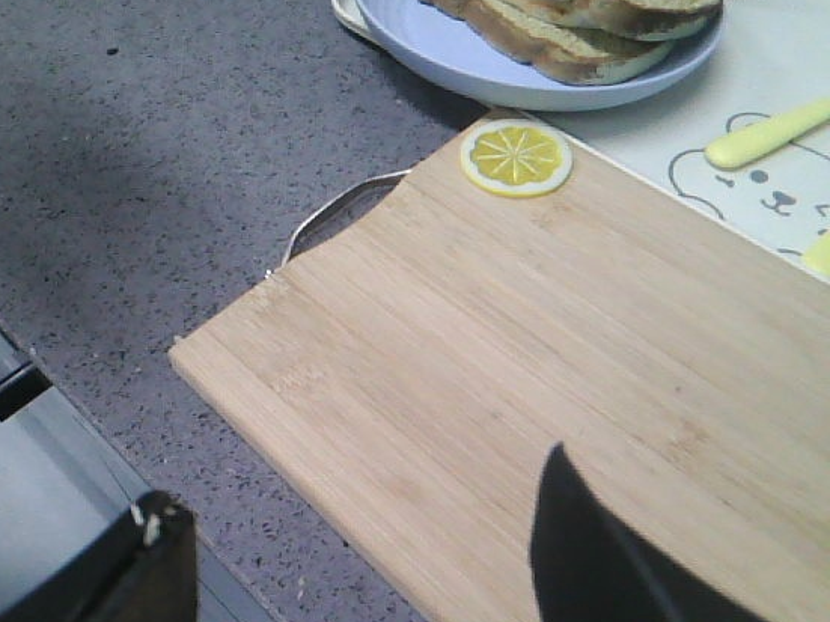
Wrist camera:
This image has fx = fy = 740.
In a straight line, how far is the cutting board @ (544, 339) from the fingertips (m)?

0.233

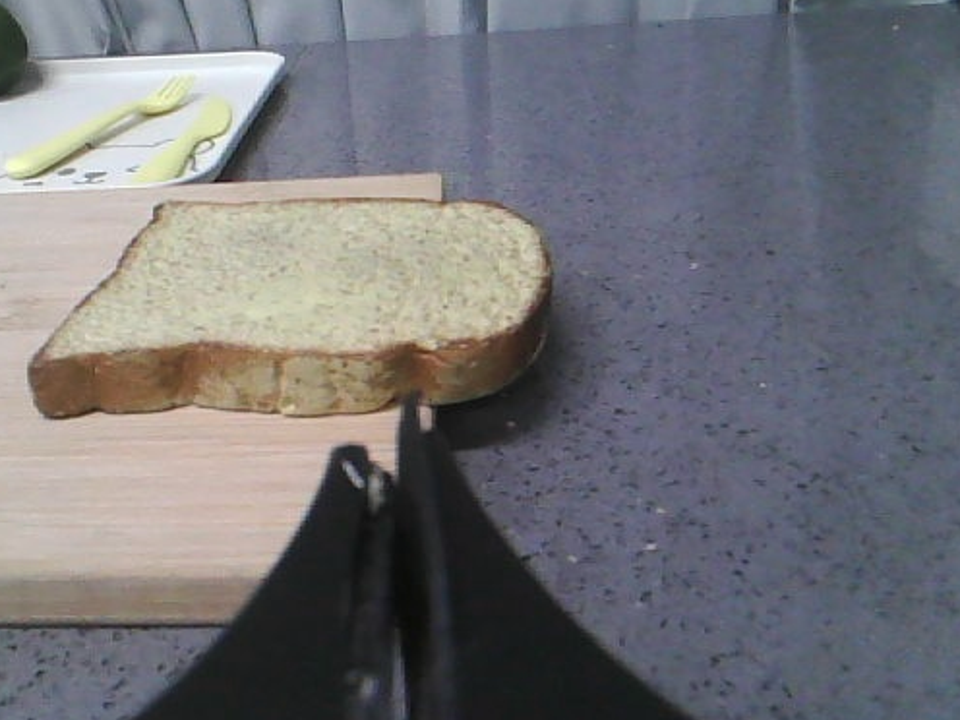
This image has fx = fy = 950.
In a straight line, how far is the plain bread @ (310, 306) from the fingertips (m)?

0.160

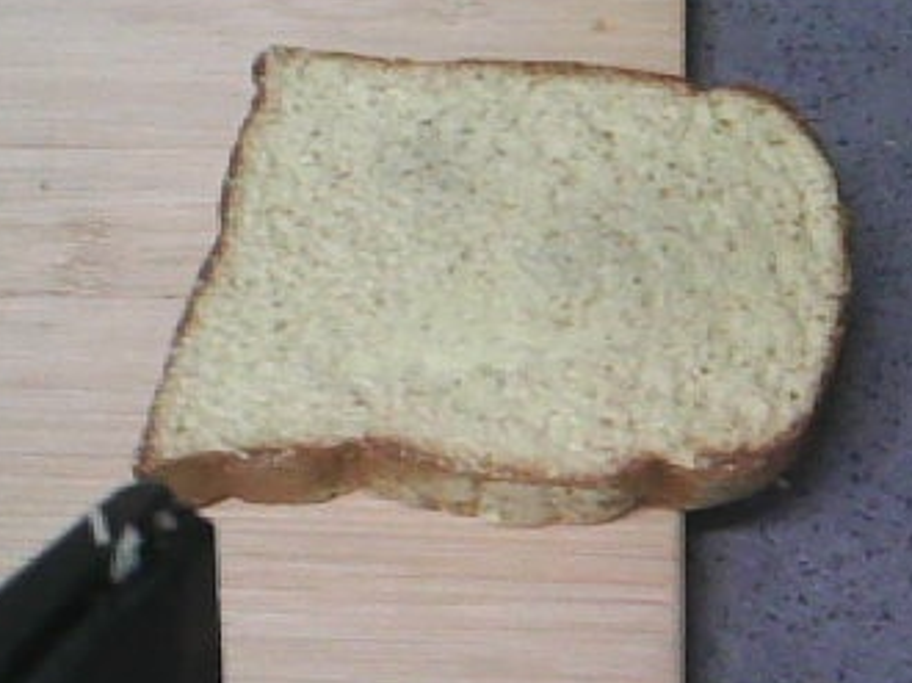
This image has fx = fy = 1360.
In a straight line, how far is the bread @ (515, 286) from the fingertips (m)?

0.174

